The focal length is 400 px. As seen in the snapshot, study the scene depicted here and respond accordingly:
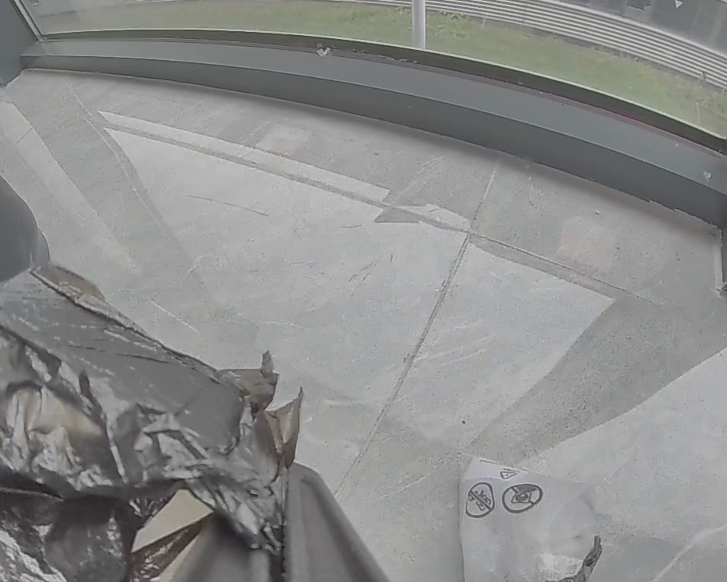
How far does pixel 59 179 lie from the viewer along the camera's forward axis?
1.510 ft

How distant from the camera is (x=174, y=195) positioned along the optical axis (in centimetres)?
42.1

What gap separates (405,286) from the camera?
0.348m

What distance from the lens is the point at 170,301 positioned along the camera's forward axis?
0.355 meters

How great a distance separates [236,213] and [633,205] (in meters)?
0.406

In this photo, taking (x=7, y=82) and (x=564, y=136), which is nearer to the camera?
(x=564, y=136)

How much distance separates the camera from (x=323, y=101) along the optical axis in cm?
46.2

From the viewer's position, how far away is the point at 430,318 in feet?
1.092

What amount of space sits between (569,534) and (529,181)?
0.314 meters

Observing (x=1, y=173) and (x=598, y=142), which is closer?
(x=598, y=142)

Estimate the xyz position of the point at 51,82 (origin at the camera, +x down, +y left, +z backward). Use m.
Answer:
(-0.457, 0.667, -0.632)

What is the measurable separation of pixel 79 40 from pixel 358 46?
2.196 feet

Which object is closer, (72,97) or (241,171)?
(241,171)

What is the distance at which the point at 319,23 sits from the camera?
45.0 centimetres

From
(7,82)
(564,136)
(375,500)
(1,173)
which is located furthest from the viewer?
(7,82)

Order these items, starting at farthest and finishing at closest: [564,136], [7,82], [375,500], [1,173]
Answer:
[7,82]
[1,173]
[564,136]
[375,500]

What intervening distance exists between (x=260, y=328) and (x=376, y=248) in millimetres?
127

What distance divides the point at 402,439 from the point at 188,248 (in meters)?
0.274

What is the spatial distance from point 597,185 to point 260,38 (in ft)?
1.540

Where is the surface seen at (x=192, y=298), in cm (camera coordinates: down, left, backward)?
(0.9, 16.0, -35.5)

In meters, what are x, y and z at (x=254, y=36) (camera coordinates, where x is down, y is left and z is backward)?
(-0.367, 0.144, -0.495)

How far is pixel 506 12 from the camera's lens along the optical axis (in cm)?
35.5

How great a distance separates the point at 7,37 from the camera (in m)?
0.608
